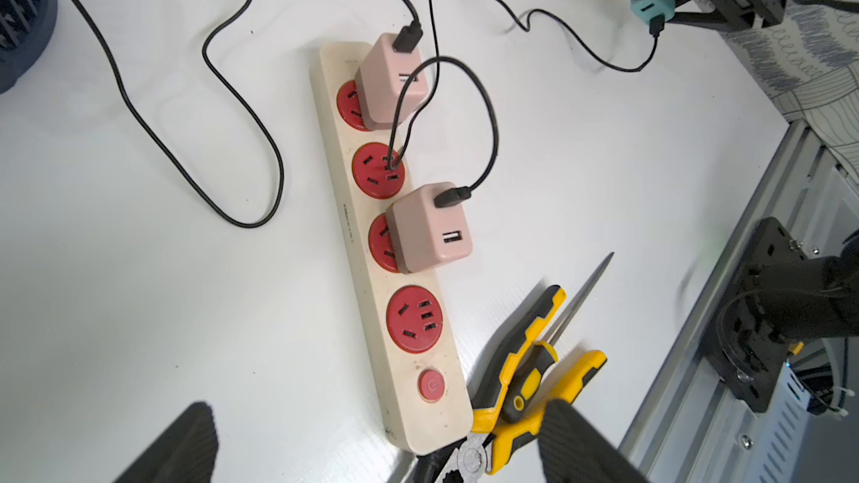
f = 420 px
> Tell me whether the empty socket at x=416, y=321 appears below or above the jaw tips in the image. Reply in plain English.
The empty socket at x=416, y=321 appears above the jaw tips in the image.
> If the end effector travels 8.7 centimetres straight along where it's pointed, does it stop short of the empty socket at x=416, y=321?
Yes.
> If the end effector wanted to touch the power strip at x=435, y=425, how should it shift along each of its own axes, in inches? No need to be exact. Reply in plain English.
Using the gripper's own axes, the move from the fingertips to the power strip at x=435, y=425 is 1 inch right, 5 inches down and 3 inches forward.
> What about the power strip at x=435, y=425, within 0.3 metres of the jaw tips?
Yes.
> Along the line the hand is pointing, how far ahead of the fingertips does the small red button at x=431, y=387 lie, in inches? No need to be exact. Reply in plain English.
Moving straight along its axis, the tool tip reaches the level of the small red button at x=431, y=387 after 4 inches.
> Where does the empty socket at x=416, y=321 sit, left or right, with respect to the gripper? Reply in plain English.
The empty socket at x=416, y=321 lies to the gripper's right.
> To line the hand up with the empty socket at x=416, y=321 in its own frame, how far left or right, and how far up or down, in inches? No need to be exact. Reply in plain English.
To line the gripper up with the empty socket at x=416, y=321 in its own frame, it should move 1 inch right and 3 inches down.
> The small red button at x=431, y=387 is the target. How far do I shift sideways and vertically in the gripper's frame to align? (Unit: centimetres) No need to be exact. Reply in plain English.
The alignment correction needed for the small red button at x=431, y=387 in the gripper's own frame is 3 centimetres right and 11 centimetres down.
